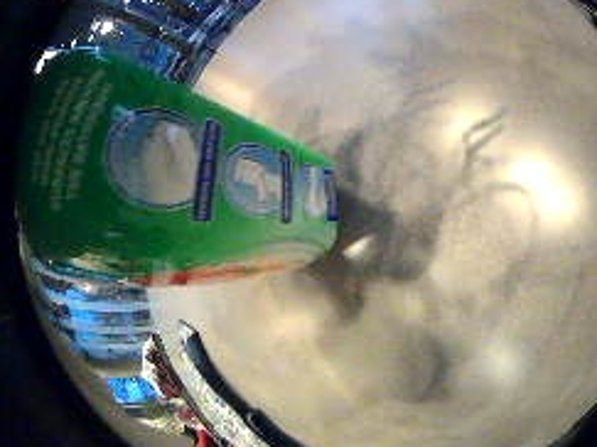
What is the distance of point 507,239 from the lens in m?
0.050

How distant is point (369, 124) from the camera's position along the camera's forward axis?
3.82 inches

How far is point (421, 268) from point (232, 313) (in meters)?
0.188

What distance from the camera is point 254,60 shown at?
203 millimetres

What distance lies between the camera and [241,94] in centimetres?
20.4

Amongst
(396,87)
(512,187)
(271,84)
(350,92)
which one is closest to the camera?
(512,187)

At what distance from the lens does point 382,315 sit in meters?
0.092

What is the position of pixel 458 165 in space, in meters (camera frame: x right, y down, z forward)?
(0.078, -0.027, 0.066)

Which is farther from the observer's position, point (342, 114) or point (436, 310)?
point (342, 114)

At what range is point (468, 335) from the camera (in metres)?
0.061

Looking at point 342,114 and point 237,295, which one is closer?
point 342,114

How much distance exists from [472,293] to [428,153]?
0.077 m

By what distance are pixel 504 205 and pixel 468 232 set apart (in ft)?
0.078

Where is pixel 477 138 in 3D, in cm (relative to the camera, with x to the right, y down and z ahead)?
(8.8, -4.1, 5.7)

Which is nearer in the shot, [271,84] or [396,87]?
[396,87]

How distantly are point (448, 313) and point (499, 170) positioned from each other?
0.254 feet

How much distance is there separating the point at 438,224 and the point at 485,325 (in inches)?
2.39

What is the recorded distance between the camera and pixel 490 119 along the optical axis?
5.1 centimetres

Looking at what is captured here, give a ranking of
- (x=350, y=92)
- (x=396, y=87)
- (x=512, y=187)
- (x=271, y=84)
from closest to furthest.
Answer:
(x=512, y=187), (x=396, y=87), (x=350, y=92), (x=271, y=84)

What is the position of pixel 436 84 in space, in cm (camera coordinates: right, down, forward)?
(7.7, -8.1, 6.8)

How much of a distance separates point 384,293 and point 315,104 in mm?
141

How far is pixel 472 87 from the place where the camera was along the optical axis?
2.10 inches

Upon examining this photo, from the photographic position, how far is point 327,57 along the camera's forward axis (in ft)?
0.395
